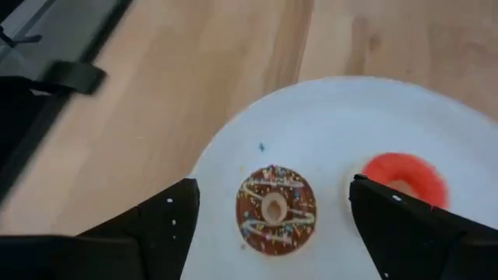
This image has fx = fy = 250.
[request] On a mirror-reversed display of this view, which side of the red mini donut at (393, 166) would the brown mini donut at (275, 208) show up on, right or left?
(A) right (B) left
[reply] (A) right
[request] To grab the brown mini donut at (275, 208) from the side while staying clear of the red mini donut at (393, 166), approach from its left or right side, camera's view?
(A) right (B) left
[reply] (B) left
